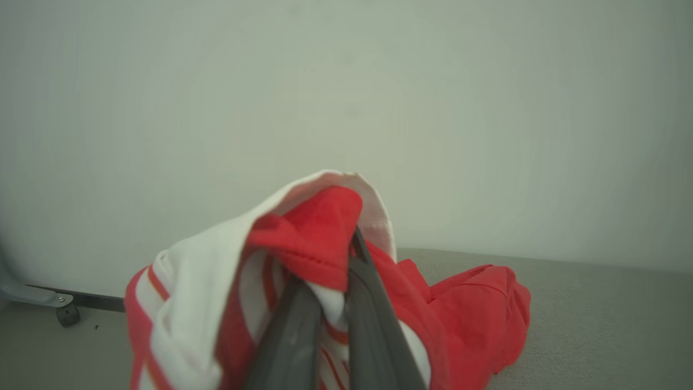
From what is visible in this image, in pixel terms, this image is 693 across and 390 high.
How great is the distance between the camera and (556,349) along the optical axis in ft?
1.003

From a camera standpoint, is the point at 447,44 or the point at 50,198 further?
the point at 50,198

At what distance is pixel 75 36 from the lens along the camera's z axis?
475 mm

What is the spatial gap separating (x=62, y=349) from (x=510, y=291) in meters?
0.938

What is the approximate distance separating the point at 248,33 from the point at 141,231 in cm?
49.6

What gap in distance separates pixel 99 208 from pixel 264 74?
494 millimetres

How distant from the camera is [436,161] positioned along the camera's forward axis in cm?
52.9

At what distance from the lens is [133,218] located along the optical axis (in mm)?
600

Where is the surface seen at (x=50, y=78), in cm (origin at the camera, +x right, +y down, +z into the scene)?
(-57.0, -22.7, 50.0)

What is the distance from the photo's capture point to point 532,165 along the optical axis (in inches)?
20.45

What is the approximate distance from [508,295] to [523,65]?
393 millimetres

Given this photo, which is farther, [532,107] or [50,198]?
[50,198]

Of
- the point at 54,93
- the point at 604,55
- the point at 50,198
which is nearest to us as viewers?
the point at 604,55

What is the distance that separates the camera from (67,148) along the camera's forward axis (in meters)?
0.548

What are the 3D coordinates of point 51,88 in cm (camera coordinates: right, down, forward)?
(-57.5, -20.9, 50.7)

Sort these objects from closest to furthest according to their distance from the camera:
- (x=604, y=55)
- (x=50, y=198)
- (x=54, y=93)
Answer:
(x=604, y=55), (x=54, y=93), (x=50, y=198)

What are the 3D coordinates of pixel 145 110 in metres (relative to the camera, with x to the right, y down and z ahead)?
(-0.385, -0.162, 0.518)

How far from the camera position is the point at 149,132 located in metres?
0.532

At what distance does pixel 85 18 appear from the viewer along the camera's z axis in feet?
1.527

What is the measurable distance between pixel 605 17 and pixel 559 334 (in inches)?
19.53

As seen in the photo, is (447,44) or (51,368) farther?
(51,368)

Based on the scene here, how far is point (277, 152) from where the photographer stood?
0.536 m

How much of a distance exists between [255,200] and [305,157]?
0.474 ft
